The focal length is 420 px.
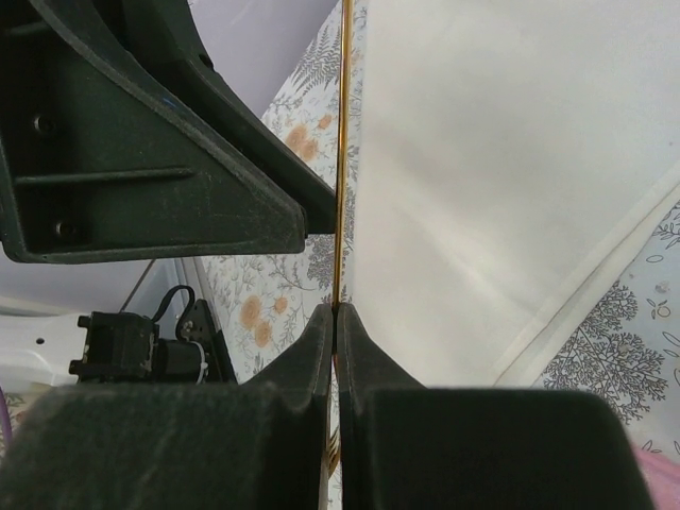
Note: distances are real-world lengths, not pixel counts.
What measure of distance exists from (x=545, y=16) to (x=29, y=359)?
0.53 metres

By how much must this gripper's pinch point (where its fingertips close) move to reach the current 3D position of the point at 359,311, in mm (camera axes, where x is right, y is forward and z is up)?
(18, 220, -27)

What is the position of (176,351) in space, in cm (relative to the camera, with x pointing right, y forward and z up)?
(-18.9, 48.2, -10.6)

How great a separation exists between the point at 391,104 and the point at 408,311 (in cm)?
21.6

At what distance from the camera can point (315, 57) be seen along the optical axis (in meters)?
0.56

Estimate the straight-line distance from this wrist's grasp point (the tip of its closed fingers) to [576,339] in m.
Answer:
0.17

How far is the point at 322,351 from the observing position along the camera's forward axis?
9.7 cm

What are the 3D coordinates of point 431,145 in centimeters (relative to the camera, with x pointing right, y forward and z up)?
(8.0, 36.5, 10.1)

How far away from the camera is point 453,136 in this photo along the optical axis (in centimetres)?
35.1

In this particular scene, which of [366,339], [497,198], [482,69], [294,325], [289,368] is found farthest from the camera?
[294,325]

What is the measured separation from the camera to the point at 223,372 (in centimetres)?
49.3

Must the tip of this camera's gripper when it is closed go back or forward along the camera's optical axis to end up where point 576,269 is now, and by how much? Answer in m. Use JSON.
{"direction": "forward", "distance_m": 0.105}

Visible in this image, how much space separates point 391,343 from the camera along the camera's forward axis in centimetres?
33.6

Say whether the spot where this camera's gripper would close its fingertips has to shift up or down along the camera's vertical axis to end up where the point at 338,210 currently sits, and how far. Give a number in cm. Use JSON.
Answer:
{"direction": "up", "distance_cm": 3.6}

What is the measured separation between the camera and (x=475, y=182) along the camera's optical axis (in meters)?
0.32

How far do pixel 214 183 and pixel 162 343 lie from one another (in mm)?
420

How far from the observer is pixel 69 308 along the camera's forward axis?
75.4 centimetres

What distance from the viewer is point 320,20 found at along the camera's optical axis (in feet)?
1.98

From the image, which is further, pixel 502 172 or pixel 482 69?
pixel 482 69

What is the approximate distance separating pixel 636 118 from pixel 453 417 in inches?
11.78

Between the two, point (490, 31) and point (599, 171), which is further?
point (490, 31)

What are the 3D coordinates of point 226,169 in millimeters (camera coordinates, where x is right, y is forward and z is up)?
(-31, 112, 24)

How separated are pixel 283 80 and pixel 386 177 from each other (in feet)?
1.11

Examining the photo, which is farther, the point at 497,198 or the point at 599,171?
the point at 497,198

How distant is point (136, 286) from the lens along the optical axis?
0.78 metres

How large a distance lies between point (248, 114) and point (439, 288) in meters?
0.22

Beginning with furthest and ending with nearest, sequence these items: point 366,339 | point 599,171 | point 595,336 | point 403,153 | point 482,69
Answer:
point 403,153
point 482,69
point 599,171
point 595,336
point 366,339
